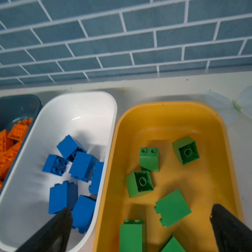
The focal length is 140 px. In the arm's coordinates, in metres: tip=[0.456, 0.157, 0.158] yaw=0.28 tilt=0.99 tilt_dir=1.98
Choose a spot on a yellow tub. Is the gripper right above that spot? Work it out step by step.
Yellow tub: pixel (164, 104)
Spot straight below the gripper: (157, 214)
Gap right in the image ≈ 0.028 m
Gap up in the image ≈ 0.150 m
Image right, in the arm's axes = (cos(yaw), sin(yaw)) = (cos(0.28), sin(0.28)) = (0.961, 0.276)
Image up, in the arm's axes = (-sin(yaw), cos(yaw)) = (-0.276, 0.961)
Move = gap right × image right + gap up × image up = 0.028 × (0.961, 0.276) + 0.150 × (-0.276, 0.961) = (-0.014, 0.152) m
Target = tip + move = (0.456, 0.157) + (-0.014, 0.152) = (0.442, 0.309) m
Distance to move = √((-0.014)² + 0.152²) = 0.153 m
Lined up (within 0.02 m)? 0.153 ≥ 0.02, so no
